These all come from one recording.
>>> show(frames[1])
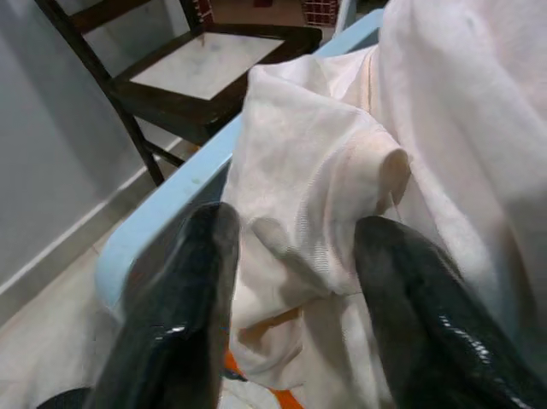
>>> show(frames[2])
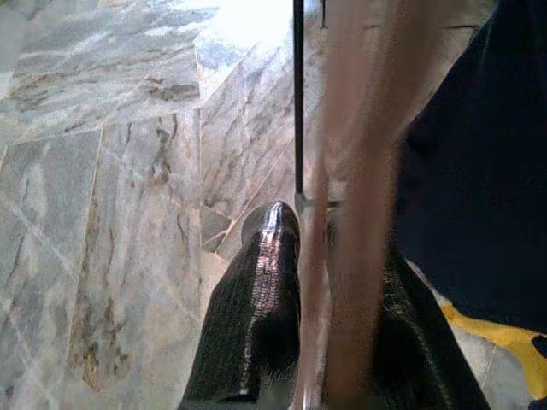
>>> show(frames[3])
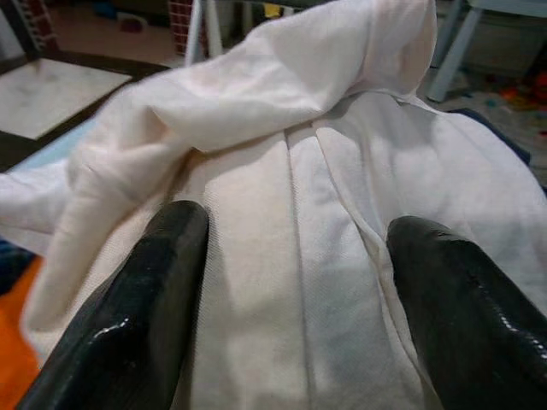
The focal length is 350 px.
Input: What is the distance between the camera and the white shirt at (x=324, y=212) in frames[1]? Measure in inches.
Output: It's about 4.2 inches away.
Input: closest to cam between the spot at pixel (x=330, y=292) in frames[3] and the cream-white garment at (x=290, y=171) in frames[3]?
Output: The closer one is the spot at pixel (x=330, y=292) in frames[3].
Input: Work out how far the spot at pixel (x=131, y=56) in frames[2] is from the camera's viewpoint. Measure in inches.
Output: I'd estimate 46.8 inches.
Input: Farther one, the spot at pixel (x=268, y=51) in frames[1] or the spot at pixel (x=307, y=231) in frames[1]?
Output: My answer is the spot at pixel (x=268, y=51) in frames[1].
